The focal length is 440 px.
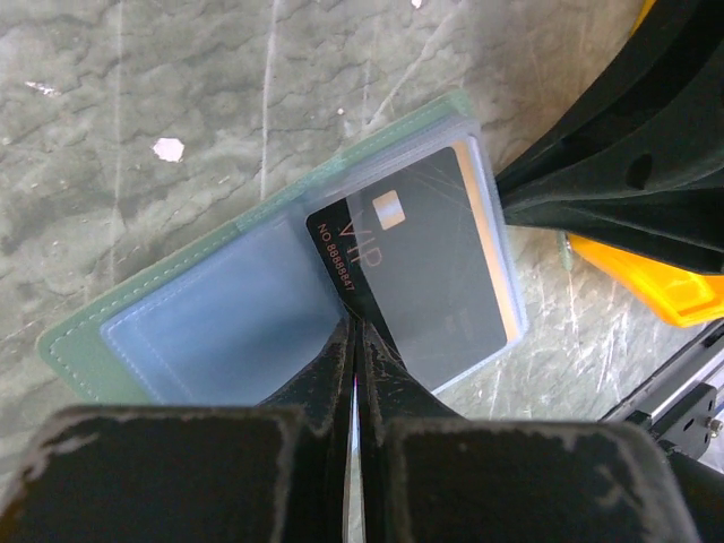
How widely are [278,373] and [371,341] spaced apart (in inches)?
1.52

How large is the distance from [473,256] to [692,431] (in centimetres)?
33.1

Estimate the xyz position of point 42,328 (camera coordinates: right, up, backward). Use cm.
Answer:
(-8.4, -1.4, -11.5)

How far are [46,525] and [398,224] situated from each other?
0.407 feet

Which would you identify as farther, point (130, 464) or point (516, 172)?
point (516, 172)

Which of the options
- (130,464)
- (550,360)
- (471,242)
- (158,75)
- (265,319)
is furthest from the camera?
(550,360)

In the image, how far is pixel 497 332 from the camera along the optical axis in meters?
0.176

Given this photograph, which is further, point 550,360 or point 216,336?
point 550,360

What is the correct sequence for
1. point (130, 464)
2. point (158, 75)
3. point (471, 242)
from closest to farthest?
point (130, 464) < point (158, 75) < point (471, 242)

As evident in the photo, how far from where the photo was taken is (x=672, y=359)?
13.33 inches

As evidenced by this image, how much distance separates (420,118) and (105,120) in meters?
0.100

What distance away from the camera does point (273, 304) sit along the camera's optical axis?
137mm

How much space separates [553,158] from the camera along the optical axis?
148 millimetres

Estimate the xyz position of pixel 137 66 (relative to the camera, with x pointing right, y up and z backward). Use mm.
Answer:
(-58, 54, -113)

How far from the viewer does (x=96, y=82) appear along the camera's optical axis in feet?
0.359

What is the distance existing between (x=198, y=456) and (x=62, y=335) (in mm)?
110

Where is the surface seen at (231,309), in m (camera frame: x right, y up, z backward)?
(-0.039, -0.010, -0.132)

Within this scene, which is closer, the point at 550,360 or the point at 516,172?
the point at 516,172

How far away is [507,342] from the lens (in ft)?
0.591

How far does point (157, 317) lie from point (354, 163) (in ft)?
0.253

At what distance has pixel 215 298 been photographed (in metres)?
0.129

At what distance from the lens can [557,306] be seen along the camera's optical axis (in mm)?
233

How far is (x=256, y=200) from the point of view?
137 millimetres
